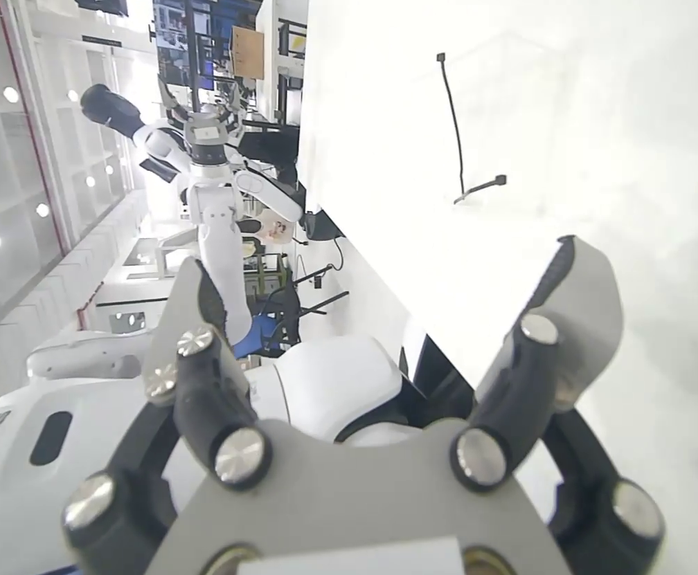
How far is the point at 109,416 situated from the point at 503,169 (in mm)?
509

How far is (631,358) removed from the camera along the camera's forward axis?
135mm

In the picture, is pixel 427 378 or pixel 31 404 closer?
pixel 31 404

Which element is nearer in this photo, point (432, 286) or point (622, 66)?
point (622, 66)

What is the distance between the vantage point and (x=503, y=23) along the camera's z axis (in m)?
0.18

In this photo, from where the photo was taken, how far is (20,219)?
4.80 meters

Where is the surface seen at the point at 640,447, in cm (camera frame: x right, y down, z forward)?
(12.8, 6.9, 13.7)

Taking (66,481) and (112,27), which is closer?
(66,481)

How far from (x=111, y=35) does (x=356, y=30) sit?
5914 millimetres

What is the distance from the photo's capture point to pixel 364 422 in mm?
531

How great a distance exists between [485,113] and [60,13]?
6.55 meters

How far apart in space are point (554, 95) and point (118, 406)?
0.55m

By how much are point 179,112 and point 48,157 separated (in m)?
6.02

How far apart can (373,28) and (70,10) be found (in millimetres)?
6293

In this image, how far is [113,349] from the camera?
2.033 ft

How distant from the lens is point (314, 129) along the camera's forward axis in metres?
0.62

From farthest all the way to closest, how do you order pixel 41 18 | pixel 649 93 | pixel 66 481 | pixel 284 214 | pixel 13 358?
pixel 13 358
pixel 41 18
pixel 284 214
pixel 66 481
pixel 649 93

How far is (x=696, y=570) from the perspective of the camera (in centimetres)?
12.4

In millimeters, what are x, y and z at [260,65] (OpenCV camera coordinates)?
(-468, -1203, 1558)

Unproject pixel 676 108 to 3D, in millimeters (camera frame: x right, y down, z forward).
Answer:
(132, -71, 106)

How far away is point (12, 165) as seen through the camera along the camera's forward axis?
14.709 ft

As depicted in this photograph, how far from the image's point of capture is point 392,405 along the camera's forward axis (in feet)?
1.83

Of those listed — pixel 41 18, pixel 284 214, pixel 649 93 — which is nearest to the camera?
pixel 649 93
